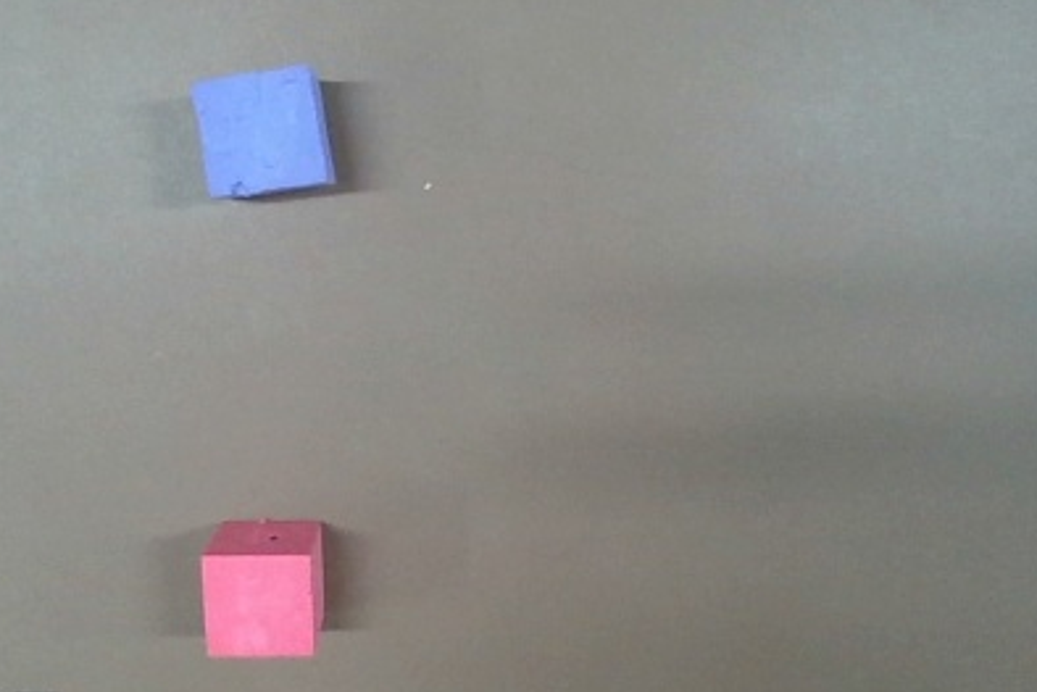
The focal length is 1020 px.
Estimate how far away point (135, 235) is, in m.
0.581
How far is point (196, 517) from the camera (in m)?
0.608
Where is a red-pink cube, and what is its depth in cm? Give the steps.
Position in the image: (259, 564)
Opposite edges: (263, 522), (263, 656)
Span in the image = 656 - 522 = 134 px
Physical span ~ 7.7 cm
Depth = focal length * physical span / span in the image = 1020 * 7.7 / 134 = 58.6 cm
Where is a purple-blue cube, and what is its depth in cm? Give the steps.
Position in the image: (259, 117)
Opposite edges: (203, 143), (325, 123)
Span in the image = sqrt((325 - 203)**2 + (143 - 123)**2) = 124 px
Physical span ~ 6.2 cm
Depth = focal length * physical span / span in the image = 1020 * 6.2 / 124 = 51.0 cm
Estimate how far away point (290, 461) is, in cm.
60.3
